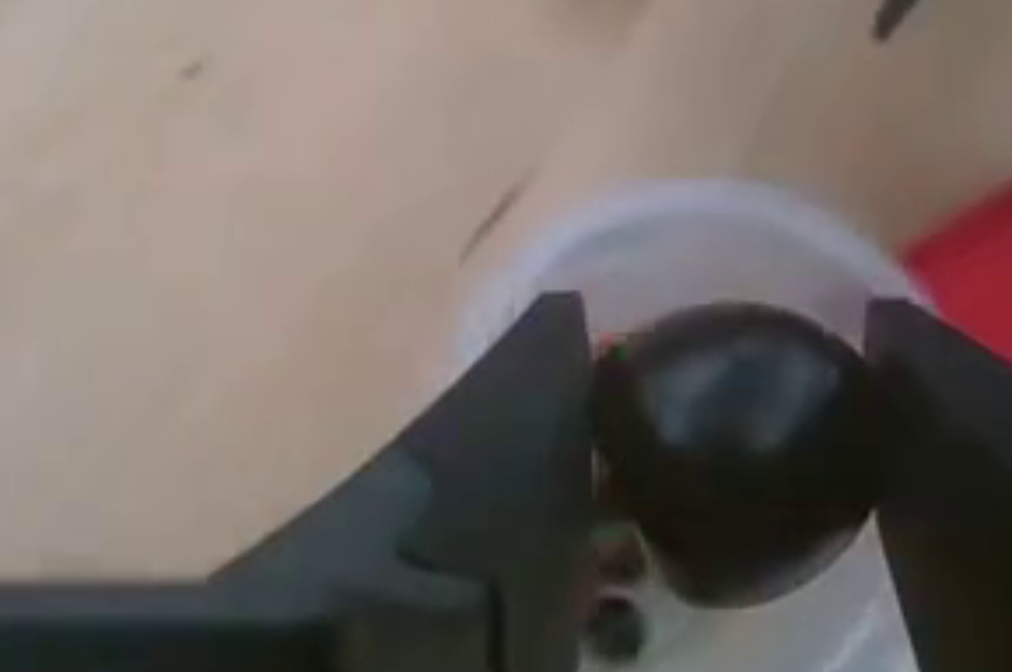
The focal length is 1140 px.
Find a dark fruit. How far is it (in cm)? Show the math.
Location: (737, 446)
Edges: (735, 302), (735, 607)
Span in the image = 607 - 302 = 305 px
Real span: about 2.7 cm
Depth = focal length * real span / span in the image = 1140 * 2.7 / 305 = 10.1 cm
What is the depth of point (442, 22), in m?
0.329
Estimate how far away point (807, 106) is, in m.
0.348
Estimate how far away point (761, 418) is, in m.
0.095
